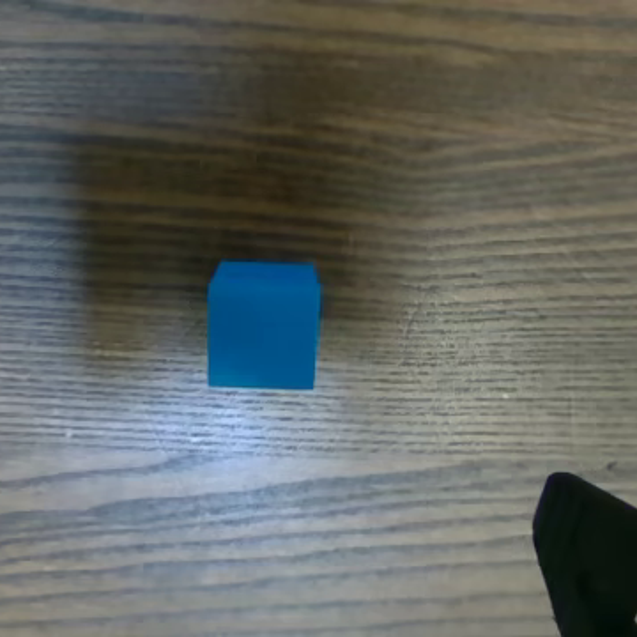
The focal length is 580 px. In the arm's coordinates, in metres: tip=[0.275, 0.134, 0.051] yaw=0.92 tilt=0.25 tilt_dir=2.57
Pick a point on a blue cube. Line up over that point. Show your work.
Blue cube: pixel (262, 292)
Where the gripper would land: (263, 373)
Error right in the picture ≈ -0.001 m
Error up in the picture ≈ 0.029 m
Picture right, in the arm's axes = (cos(yaw), sin(yaw)) = (cos(0.92), sin(0.92)) = (0.606, 0.796)
Picture up, in the arm's axes = (-sin(yaw), cos(yaw)) = (-0.796, 0.606)
Move = error right * picture right + error up * picture up = -0.001 * (0.606, 0.796) + 0.029 * (-0.796, 0.606) = (-0.024, 0.017) m
New position = tip + move = (0.275, 0.134) + (-0.024, 0.017) = (0.251, 0.151) m
Distance to move = sqrt((-0.024)^2 + 0.017^2) = 0.029 m
Lined up already (within 0.02 m)? 0.029 >= 0.02, so no
